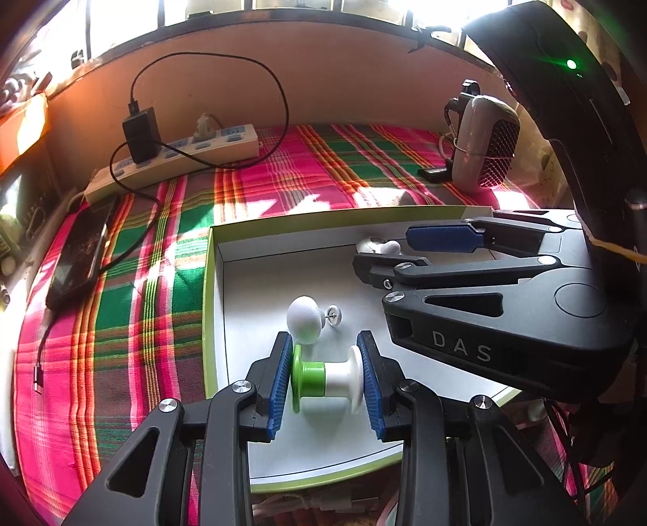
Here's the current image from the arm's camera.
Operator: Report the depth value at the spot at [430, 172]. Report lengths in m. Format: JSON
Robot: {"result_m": 0.281}
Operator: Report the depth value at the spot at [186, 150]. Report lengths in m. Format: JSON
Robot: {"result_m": 0.249}
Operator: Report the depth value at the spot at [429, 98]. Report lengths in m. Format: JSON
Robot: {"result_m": 0.379}
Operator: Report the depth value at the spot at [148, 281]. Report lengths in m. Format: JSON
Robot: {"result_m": 0.157}
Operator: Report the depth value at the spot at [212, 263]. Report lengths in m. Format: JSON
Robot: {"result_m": 0.138}
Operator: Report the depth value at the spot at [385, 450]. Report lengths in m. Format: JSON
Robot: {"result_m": 0.104}
